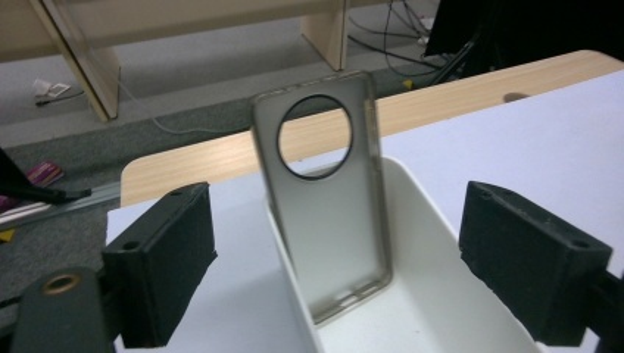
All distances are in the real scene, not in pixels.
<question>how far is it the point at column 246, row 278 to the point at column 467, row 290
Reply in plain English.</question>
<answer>The distance from the point at column 246, row 278 to the point at column 467, row 290 is 0.169 meters.</answer>
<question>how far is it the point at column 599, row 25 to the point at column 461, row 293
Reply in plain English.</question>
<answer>The distance from the point at column 599, row 25 to the point at column 461, row 293 is 1.275 meters.</answer>
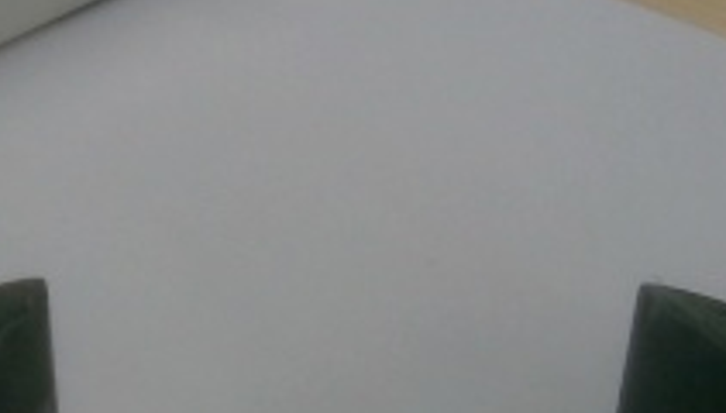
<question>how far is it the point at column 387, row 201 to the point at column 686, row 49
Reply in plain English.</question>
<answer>The distance from the point at column 387, row 201 to the point at column 686, row 49 is 0.169 meters.</answer>
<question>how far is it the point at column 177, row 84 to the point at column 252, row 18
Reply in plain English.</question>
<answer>The distance from the point at column 177, row 84 to the point at column 252, row 18 is 0.063 meters.</answer>
